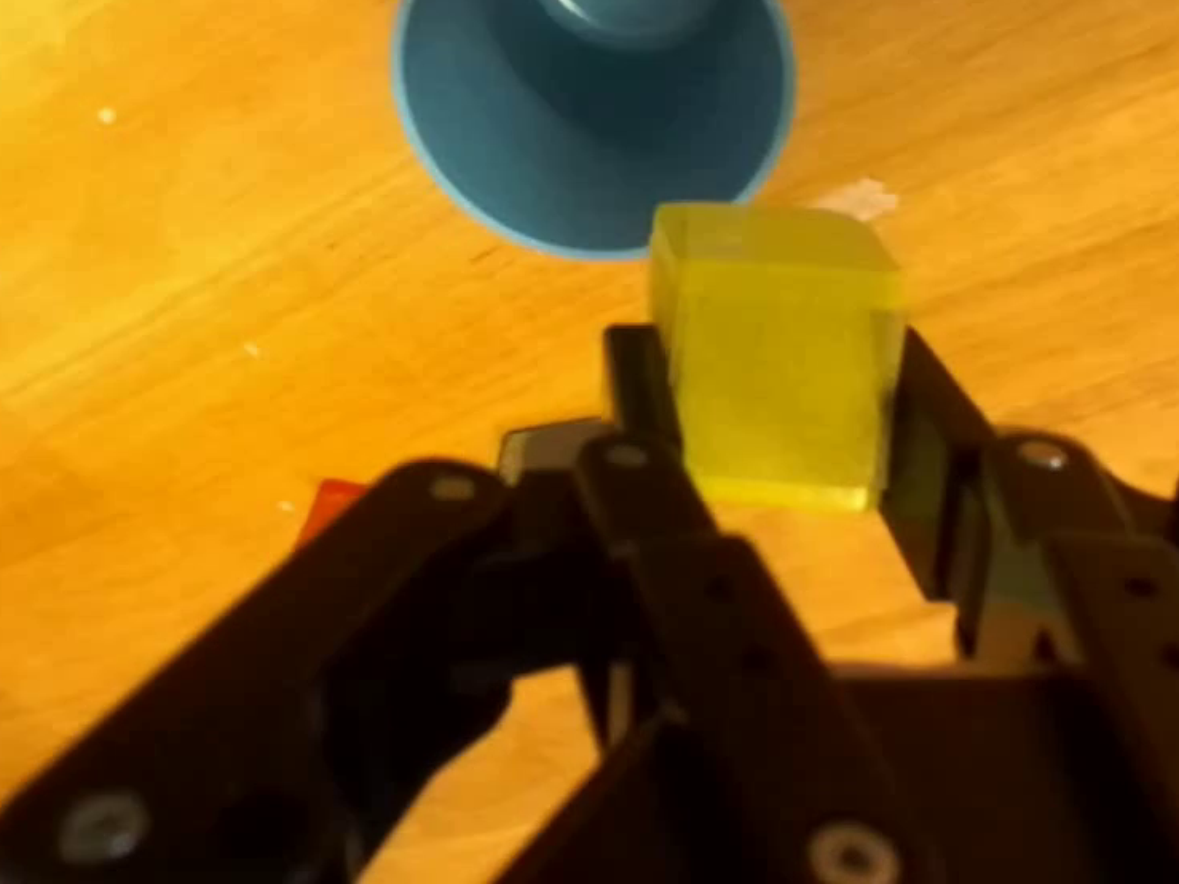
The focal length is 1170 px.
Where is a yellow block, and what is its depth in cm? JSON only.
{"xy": [779, 374], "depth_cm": 15.1}
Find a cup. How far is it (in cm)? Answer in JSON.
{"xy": [579, 136], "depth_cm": 27.3}
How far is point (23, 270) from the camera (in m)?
0.38
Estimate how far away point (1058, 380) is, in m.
0.34
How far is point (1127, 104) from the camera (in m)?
0.29
